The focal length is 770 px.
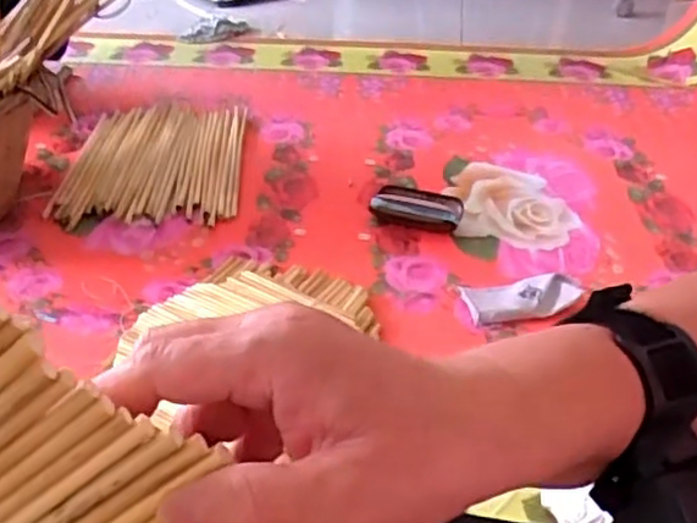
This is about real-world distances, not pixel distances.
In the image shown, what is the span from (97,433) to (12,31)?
1135 mm

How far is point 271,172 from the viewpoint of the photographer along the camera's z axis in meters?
1.50

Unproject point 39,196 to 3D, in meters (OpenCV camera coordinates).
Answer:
(-0.562, -0.119, 1.379)

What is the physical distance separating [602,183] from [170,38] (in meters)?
1.17

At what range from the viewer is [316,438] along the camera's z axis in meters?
0.23

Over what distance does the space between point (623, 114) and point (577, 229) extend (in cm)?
52.9

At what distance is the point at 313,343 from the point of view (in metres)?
0.23

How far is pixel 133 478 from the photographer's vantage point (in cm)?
22.4

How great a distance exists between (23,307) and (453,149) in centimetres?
89.7

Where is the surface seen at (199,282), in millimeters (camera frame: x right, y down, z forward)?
(-230, 33, 1184)

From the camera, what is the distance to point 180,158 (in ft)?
4.98

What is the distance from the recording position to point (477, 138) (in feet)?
5.42

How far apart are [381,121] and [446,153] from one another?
18.1 cm

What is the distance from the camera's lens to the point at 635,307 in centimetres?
32.0

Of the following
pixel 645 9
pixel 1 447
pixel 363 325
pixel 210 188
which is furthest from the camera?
pixel 645 9

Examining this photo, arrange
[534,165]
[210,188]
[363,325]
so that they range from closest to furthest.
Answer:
[363,325]
[210,188]
[534,165]

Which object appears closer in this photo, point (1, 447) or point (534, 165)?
point (1, 447)

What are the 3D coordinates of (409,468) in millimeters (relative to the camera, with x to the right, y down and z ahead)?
(17, 59, 223)

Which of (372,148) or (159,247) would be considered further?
(372,148)

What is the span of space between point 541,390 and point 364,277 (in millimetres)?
955

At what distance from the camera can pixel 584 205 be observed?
146.3 centimetres

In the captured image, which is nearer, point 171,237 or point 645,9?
point 171,237

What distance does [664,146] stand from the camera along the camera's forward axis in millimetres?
1659
